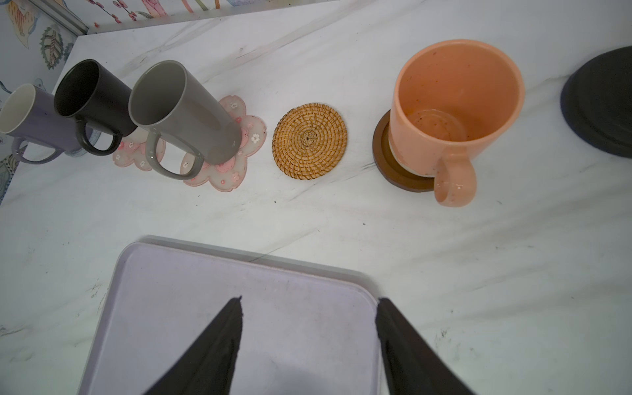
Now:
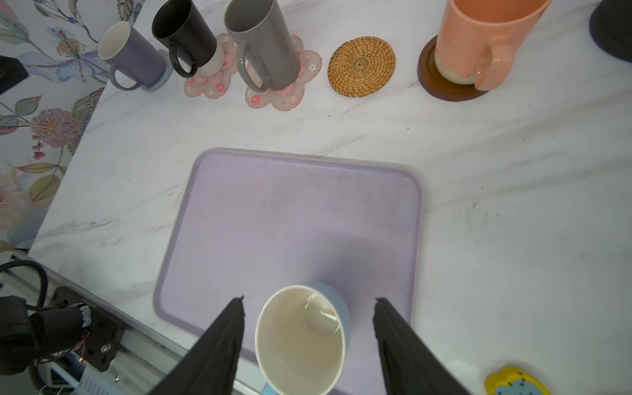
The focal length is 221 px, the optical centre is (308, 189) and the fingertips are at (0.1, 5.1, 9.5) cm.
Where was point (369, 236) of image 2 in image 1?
[322, 370]
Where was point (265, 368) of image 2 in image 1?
out of view
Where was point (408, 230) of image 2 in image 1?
[366, 365]
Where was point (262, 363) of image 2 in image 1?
out of view
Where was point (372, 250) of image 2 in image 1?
[325, 389]
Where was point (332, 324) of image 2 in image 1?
out of view
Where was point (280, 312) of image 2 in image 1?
out of view
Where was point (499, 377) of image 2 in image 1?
out of view
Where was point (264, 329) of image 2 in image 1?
out of view
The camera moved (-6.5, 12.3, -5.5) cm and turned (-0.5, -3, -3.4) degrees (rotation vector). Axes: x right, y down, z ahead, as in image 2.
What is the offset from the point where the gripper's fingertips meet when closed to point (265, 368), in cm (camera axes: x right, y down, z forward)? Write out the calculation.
Match in image 1: out of view, so can't triangulate
Depth by eye ≈ 19.4 cm
Right of the camera ≈ -3.8 cm
Down from the camera ≈ 14.7 cm
From the fingertips = (right, down, depth) - fingertips = (-3.8, 14.7, 19.4) - (0.1, 5.1, 9.5) = (-3.9, 9.6, 9.9) cm
If I closed now, would that point be between the fingertips? no
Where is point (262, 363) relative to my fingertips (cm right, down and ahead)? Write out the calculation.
Match in image 1: out of view, so can't triangulate
Depth by eye ≈ 19.5 cm
Right of the camera ≈ -4.1 cm
Down from the camera ≈ 14.3 cm
From the fingertips = (right, down, depth) - fingertips = (-4.1, 14.3, 19.5) - (0.1, 5.1, 9.5) = (-4.2, 9.2, 10.0) cm
If I closed now, would that point be between the fingertips? no
